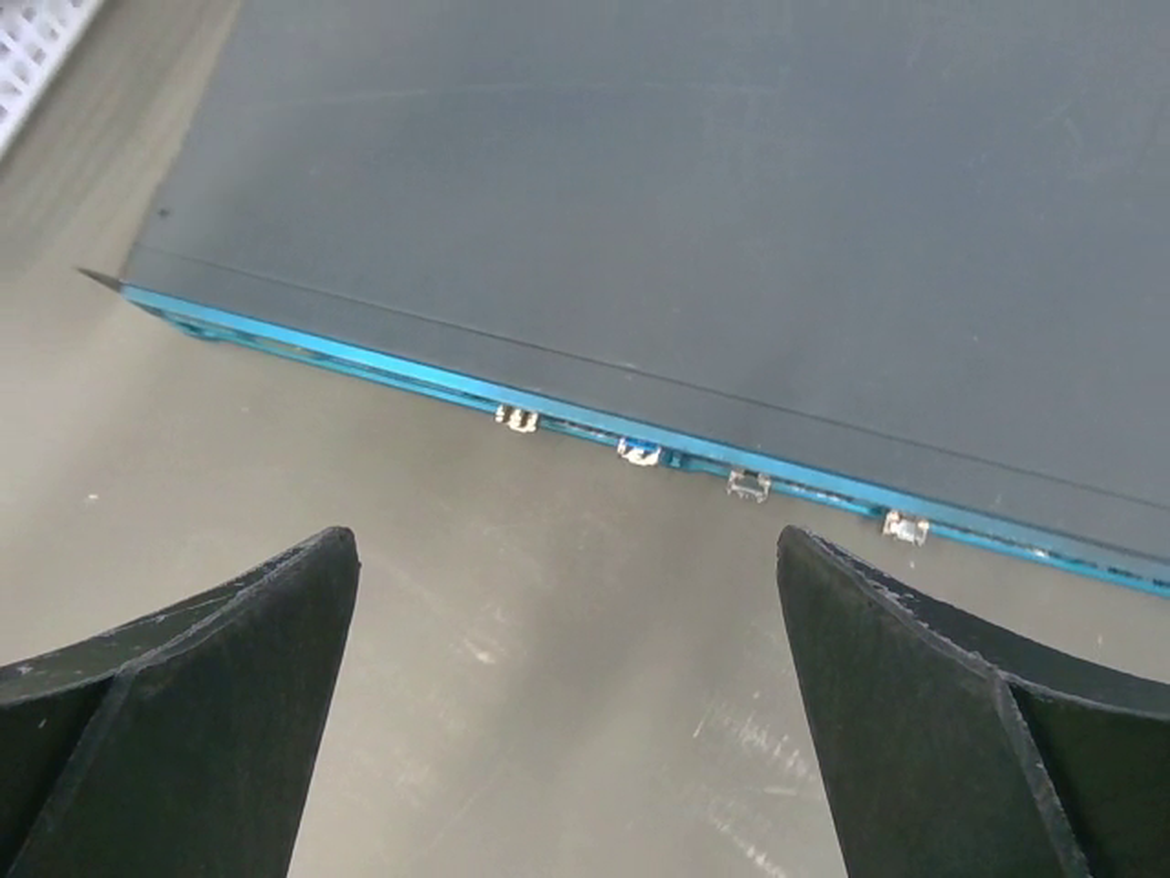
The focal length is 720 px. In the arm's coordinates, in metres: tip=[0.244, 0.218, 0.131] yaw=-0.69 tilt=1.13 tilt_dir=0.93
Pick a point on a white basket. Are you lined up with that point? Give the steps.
White basket: pixel (42, 32)
Spot straight below the gripper: (603, 582)
Offset right in the image ~ -0.241 m
Offset up in the image ~ 0.234 m
Image right, in the arm's axes = (cos(yaw), sin(yaw)) = (cos(-0.69), sin(-0.69)) = (0.771, -0.637)
Image up, in the arm's axes = (-sin(yaw), cos(yaw)) = (0.637, 0.771)
Move = offset right * image right + offset up * image up = -0.241 * (0.771, -0.637) + 0.234 * (0.637, 0.771) = (-0.037, 0.334) m
Goal = tip + move = (0.244, 0.218) + (-0.037, 0.334) = (0.207, 0.552) m
Length of the move = sqrt((-0.037)**2 + 0.334**2) = 0.336 m
Lined up (within 0.02 m)? 0.336 >= 0.02, so no
